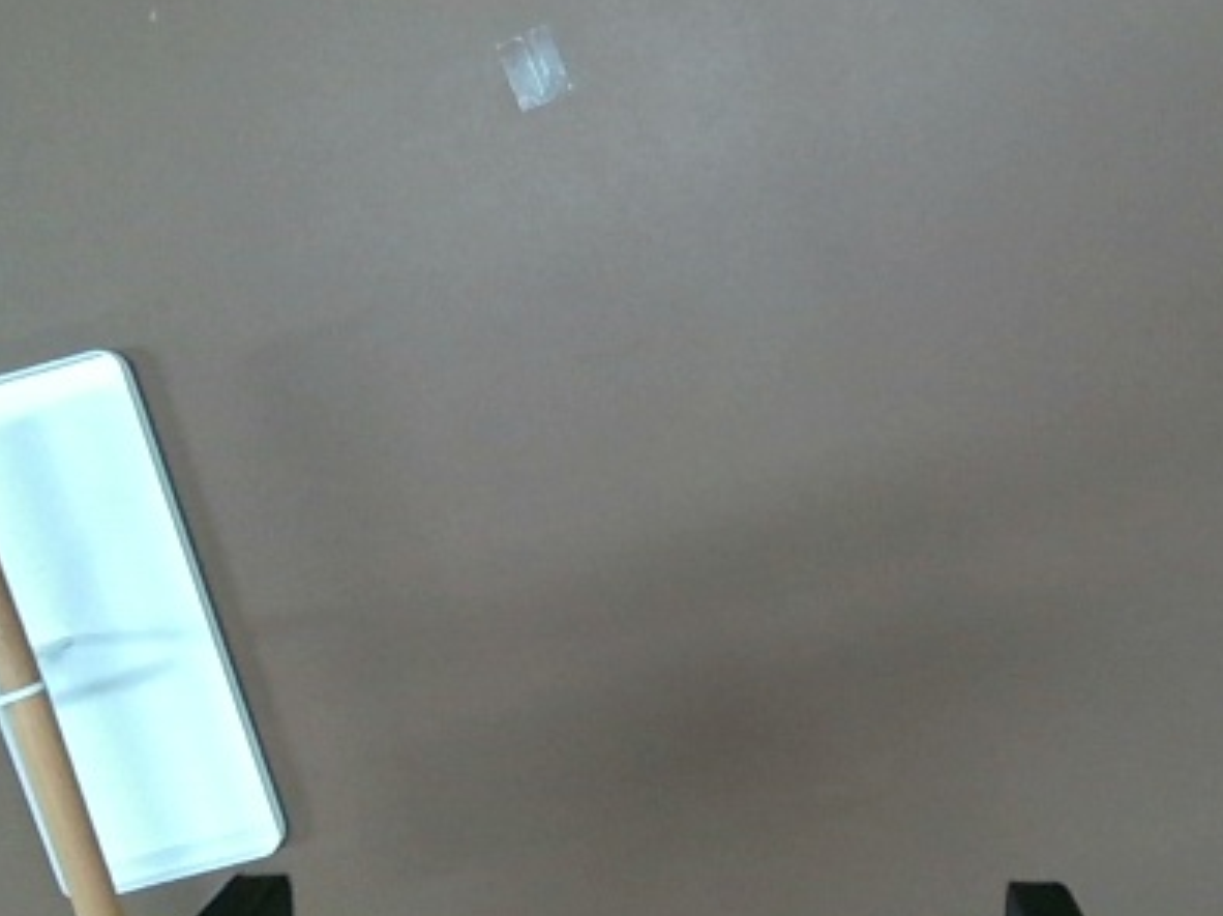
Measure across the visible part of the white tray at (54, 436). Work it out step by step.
Physical span ≈ 24.0 cm
Opposite edges: (31, 371), (202, 870)
Apparent span = √((202 - 31)² + (870 - 371)²) = 527 px
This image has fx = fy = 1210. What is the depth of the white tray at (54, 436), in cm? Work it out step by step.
Depth = focal length · physical span / apparent span = 1210 · 24.0 / 527 = 55.1 cm
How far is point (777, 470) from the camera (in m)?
0.535
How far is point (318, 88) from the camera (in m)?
0.510
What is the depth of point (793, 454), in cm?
53.4
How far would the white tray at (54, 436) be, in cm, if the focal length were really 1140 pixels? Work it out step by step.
Depth = focal length · physical span / apparent span = 1140 · 24.0 / 527 = 51.9 cm
